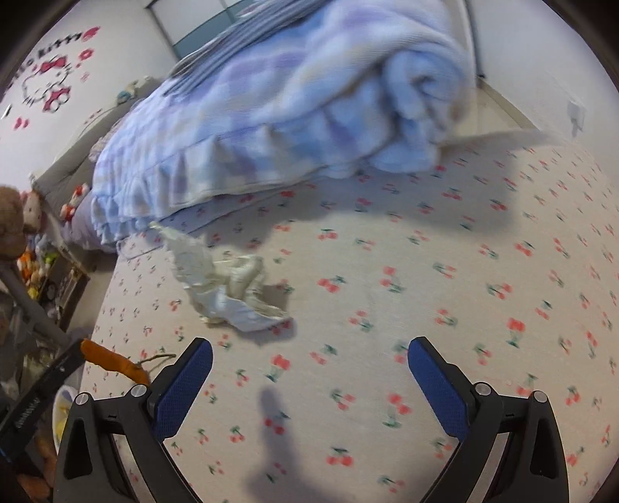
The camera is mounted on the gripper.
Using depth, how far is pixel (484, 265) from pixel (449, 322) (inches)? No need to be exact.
It comes to 2 in.

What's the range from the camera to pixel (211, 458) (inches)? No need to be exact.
It's roughly 5 in from the lens.

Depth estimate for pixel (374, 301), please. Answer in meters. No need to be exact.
Close to 0.15 m.

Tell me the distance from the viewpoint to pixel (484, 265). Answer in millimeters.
Roughly 129 mm.

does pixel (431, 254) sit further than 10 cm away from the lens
yes

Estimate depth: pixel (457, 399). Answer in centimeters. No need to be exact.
That's 6 cm.

